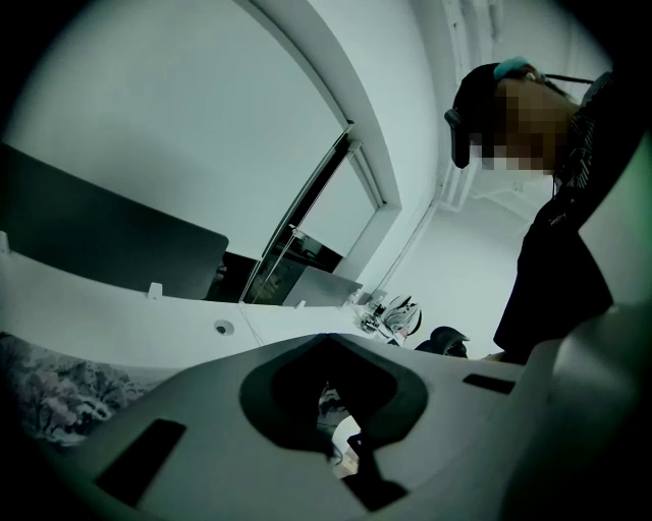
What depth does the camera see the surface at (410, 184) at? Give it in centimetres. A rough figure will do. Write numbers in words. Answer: one hundred thirteen centimetres
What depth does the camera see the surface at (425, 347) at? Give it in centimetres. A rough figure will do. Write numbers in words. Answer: seventy-two centimetres
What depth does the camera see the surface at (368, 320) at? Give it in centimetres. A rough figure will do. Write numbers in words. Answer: one hundred ten centimetres
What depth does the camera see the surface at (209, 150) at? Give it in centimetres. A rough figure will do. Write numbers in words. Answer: thirty-five centimetres
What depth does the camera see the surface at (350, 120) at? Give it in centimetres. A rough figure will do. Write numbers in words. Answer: sixty-two centimetres
